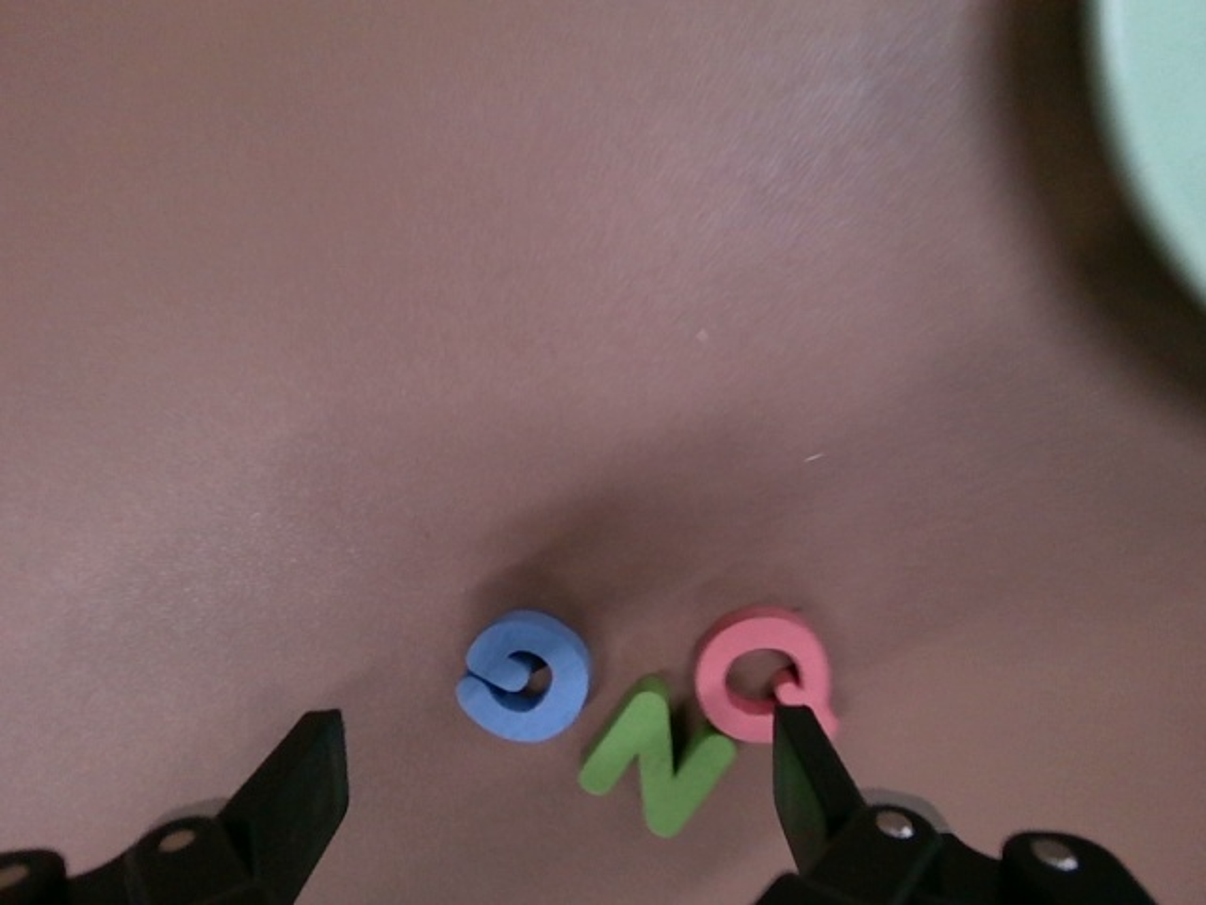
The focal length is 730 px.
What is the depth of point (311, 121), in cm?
16.9
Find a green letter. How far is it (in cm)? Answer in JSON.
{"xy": [637, 730], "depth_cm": 18.0}
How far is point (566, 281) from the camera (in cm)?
17.2
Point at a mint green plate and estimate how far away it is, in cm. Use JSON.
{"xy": [1144, 42], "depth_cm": 14.3}
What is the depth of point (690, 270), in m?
0.171
